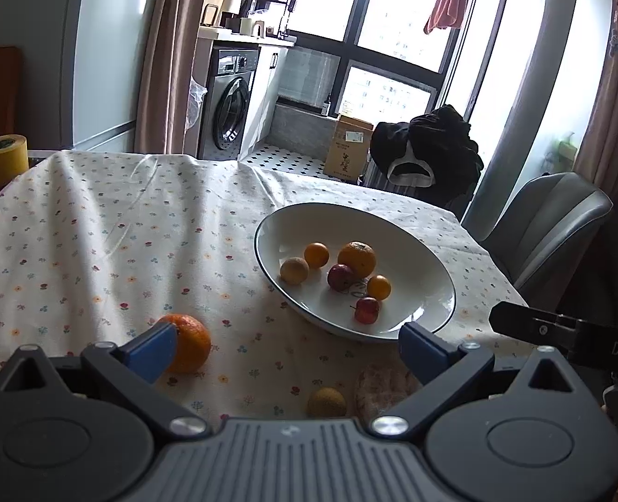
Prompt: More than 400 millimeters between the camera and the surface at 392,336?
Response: Nope.

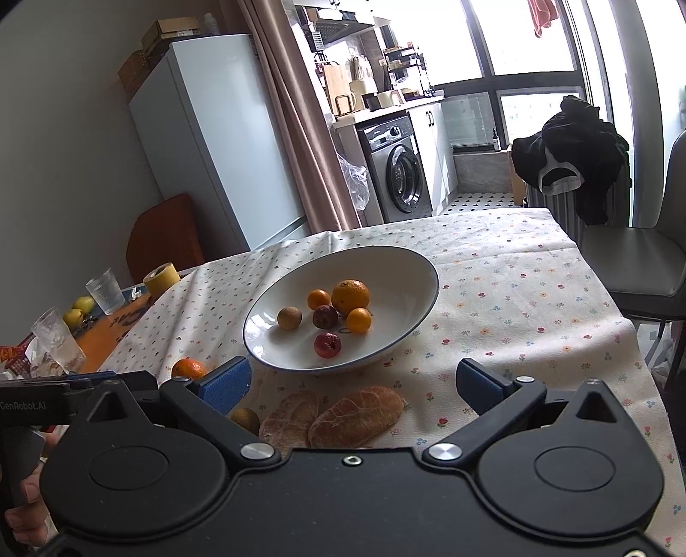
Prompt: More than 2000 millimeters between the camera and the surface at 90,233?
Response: Nope.

